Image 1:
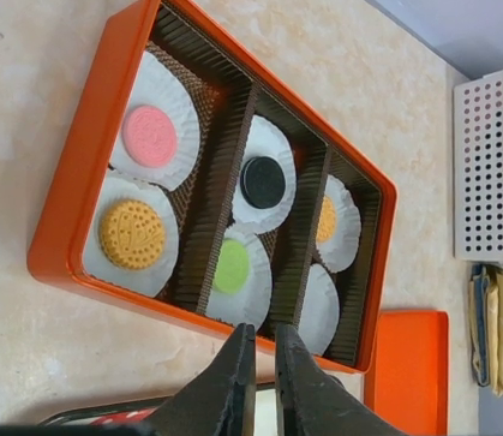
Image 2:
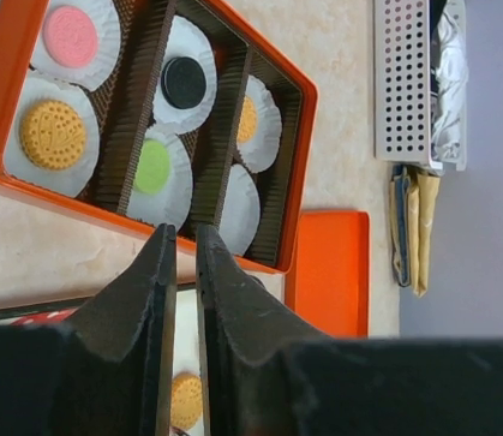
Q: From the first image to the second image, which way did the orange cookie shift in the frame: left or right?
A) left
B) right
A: A
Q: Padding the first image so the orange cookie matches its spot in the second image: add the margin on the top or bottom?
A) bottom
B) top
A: A
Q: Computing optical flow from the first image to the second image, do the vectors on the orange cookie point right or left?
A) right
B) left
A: B
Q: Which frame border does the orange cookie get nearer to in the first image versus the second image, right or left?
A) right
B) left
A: A
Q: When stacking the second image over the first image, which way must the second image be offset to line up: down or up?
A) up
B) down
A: B
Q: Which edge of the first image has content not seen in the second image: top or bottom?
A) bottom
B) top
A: B
